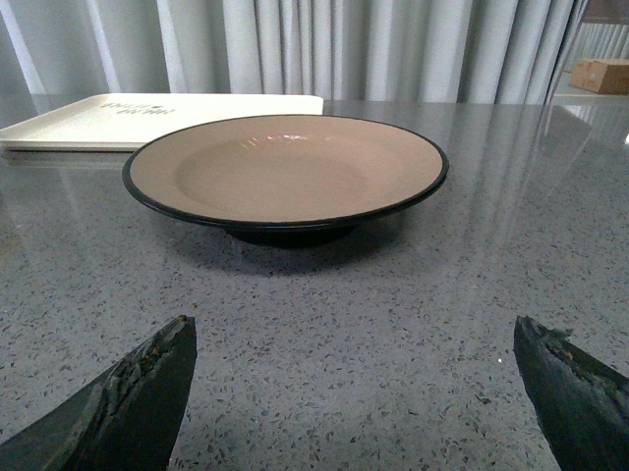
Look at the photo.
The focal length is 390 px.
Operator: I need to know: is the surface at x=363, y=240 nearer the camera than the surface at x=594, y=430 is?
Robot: No.
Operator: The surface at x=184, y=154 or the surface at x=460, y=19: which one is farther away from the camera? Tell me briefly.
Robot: I'd go with the surface at x=460, y=19.
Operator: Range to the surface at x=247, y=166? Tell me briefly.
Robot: 33.9 centimetres, roughly.
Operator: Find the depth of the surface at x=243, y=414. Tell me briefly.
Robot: Estimated at 15.4 centimetres.
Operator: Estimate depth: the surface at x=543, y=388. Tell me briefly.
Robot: It's about 8.8 centimetres away.
